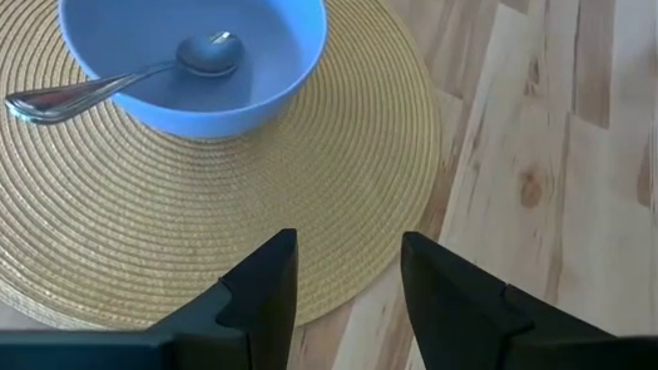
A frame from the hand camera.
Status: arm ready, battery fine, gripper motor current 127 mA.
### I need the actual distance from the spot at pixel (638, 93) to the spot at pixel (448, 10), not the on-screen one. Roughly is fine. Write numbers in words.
eight inches

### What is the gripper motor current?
The gripper motor current is 127 mA.

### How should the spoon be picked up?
Grip it by the handle

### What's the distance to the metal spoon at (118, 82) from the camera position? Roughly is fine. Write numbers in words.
eight inches

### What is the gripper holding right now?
Nothing

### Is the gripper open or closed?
The gripper is open.

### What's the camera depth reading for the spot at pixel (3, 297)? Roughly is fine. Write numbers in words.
nine inches

